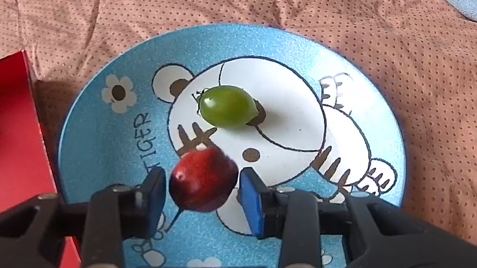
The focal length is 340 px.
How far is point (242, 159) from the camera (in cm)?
20.9
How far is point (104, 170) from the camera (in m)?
0.196
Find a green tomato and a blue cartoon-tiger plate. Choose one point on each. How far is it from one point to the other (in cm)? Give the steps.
Green tomato: at (227, 106), depth: about 21.1 cm
Blue cartoon-tiger plate: at (87, 131), depth: about 20.4 cm
Offset across the image: about 8.9 cm
Depth offset = 21.1 - 20.4 = 0.7 cm
Distance = sqrt(offset across the image^2 + depth offset^2) = sqrt(8.9^2 + 0.7^2) = 8.9 cm
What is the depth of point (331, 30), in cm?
26.7
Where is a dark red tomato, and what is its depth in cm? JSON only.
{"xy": [204, 186], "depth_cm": 13.1}
